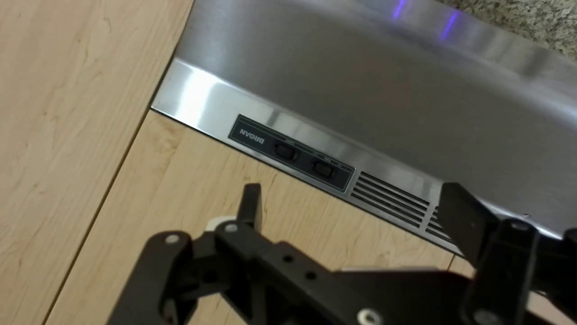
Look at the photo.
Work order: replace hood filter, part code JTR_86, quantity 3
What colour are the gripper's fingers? The gripper's fingers are black.
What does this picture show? A black gripper is in front of a stainless steel range hood with a dark control panel and vent slots, set among light wood cabinets.
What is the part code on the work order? The part code is JTR_86.
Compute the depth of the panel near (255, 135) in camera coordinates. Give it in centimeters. 36.9 centimetres.
